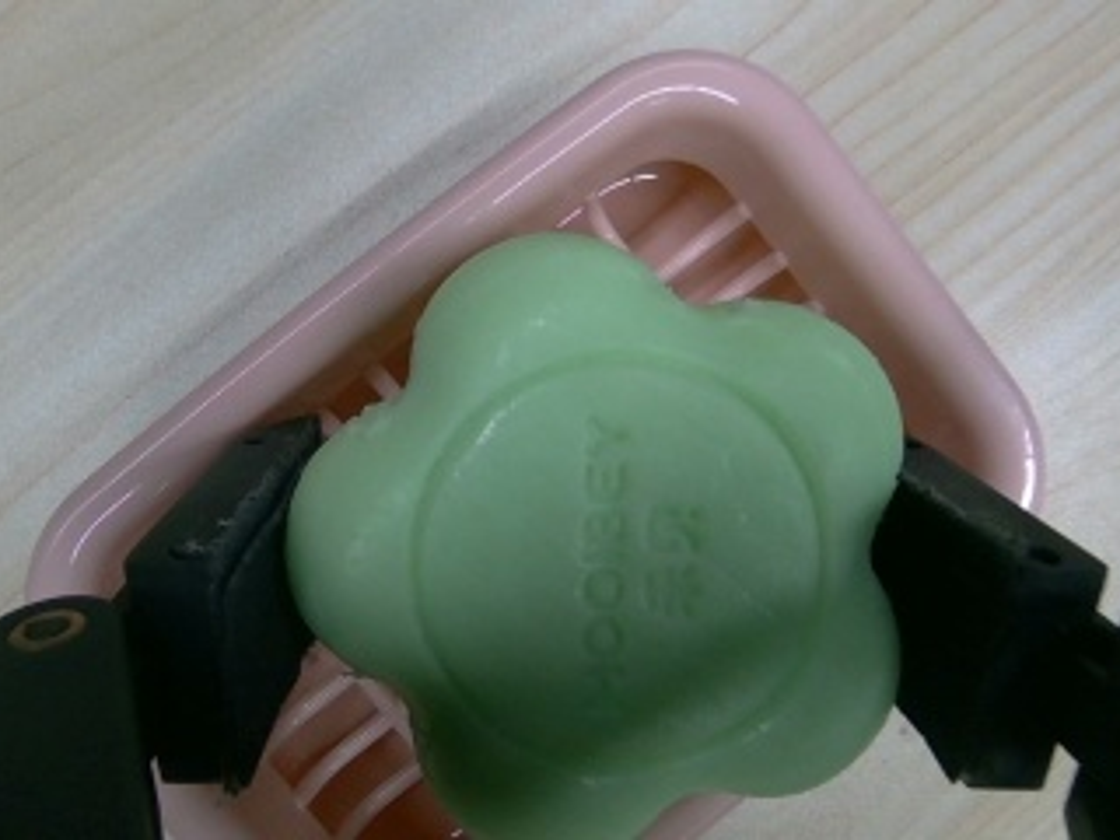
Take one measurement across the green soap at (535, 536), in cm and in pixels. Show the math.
Physical size ≈ 5.7 cm
Edge pixels: (292, 533), (869, 542)
Size in pixels = √((869 - 292)² + (542 - 533)²) = 577 px
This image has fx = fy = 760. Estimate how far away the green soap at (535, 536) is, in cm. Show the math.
Depth = focal length × physical size / size in pixels = 760 × 5.7 / 577 = 7.5 cm
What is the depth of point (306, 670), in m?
0.112
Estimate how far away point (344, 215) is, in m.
0.127
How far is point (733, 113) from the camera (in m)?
0.098
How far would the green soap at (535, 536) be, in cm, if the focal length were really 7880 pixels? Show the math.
Depth = focal length × physical size / size in pixels = 7880 × 5.7 / 577 = 77.8 cm
